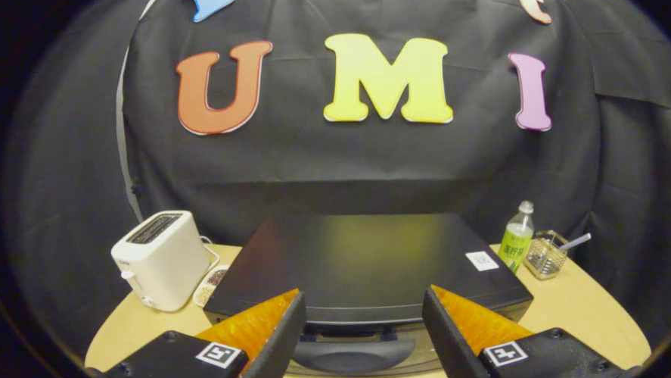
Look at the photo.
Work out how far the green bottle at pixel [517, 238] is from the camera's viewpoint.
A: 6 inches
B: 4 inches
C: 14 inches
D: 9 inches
C
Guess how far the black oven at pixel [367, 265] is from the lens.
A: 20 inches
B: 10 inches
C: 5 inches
B
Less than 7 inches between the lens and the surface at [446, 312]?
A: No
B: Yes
B
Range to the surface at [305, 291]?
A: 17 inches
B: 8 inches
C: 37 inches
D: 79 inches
B
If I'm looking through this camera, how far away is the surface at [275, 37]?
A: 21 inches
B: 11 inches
A
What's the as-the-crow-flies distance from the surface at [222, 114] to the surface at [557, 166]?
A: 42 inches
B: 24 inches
A
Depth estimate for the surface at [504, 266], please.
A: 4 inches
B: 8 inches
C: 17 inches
B
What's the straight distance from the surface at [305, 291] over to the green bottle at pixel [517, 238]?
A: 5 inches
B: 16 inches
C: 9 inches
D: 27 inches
B
